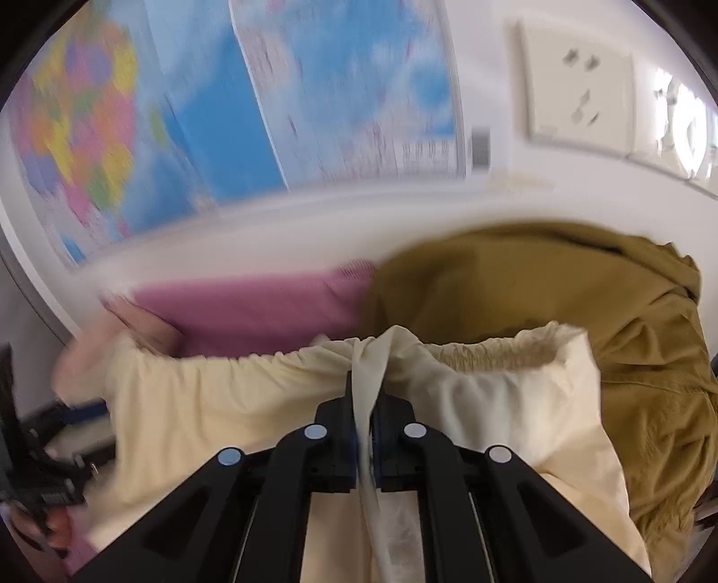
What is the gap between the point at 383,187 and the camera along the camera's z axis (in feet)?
0.60

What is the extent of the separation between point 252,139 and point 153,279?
0.29 m

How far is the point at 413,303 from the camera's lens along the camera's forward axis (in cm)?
18.4

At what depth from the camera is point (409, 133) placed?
0.15 metres

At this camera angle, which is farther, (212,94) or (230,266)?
(230,266)

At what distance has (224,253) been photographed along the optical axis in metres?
0.26

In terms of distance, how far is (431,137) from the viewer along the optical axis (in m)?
0.15

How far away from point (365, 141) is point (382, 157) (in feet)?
0.05

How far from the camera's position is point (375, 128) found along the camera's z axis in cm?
15.5

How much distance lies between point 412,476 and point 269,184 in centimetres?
21.7

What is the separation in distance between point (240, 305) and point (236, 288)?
1.9 cm

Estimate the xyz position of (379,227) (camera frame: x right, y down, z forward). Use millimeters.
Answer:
(16, -61, 205)

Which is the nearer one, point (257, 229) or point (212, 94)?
point (212, 94)

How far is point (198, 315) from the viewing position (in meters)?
0.31

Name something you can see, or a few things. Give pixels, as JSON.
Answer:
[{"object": "gathered elastic waistband", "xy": [471, 354]}, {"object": "white wall socket plate", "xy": [579, 85]}]

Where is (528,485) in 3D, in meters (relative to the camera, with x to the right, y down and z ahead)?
(0.042, 0.044, 0.048)

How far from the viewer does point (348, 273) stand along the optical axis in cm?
23.4

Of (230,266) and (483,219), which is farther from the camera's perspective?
(230,266)
